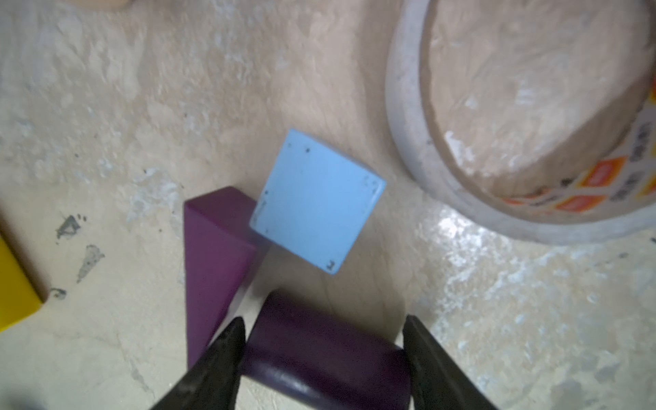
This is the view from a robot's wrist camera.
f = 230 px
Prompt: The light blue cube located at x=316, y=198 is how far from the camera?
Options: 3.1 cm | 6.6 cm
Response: 6.6 cm

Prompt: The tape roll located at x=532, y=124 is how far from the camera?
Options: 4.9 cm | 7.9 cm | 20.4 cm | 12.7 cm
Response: 7.9 cm

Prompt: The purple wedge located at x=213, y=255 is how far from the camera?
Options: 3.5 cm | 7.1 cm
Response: 7.1 cm

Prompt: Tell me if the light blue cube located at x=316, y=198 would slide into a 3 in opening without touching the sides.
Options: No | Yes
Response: Yes

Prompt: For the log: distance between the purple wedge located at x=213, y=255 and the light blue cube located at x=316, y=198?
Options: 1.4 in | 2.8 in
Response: 1.4 in

